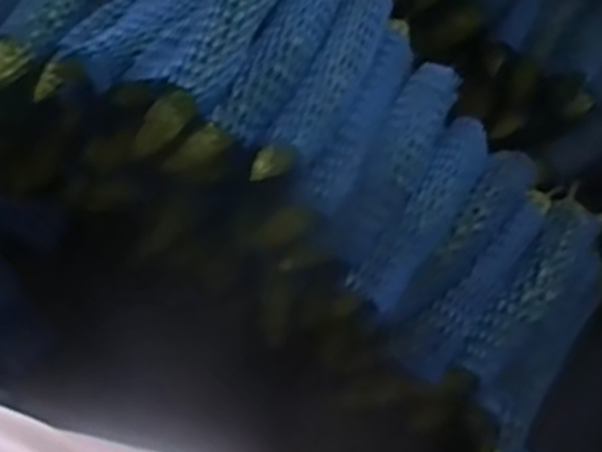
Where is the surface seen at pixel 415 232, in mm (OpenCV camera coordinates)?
(102, 4, 753)

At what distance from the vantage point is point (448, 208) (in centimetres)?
77.6

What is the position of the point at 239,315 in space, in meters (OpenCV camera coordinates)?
(-0.065, 0.091, 0.857)

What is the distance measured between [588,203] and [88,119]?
0.549 metres

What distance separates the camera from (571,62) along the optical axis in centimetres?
92.3

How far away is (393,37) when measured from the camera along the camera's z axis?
82.9 cm

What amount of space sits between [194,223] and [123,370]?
0.184 metres

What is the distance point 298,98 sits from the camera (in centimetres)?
72.2

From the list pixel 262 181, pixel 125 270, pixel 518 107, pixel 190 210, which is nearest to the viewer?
pixel 262 181

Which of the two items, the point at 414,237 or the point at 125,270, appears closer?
the point at 414,237

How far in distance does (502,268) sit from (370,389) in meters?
0.172

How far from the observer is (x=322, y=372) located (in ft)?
2.711

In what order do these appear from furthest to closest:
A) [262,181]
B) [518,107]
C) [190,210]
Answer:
[518,107] > [190,210] > [262,181]

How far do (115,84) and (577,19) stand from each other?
21.51 inches

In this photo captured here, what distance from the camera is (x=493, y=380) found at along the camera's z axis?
78.2 centimetres

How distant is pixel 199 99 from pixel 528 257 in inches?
14.38

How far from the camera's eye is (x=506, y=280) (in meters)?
0.808

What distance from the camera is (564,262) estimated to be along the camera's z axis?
83.6 cm

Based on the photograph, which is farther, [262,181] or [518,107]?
[518,107]

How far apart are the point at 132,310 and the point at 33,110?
0.769 feet

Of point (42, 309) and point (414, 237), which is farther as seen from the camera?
point (42, 309)

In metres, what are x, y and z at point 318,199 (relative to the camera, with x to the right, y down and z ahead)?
(0.014, -0.024, 0.711)

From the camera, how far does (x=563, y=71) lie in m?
0.920
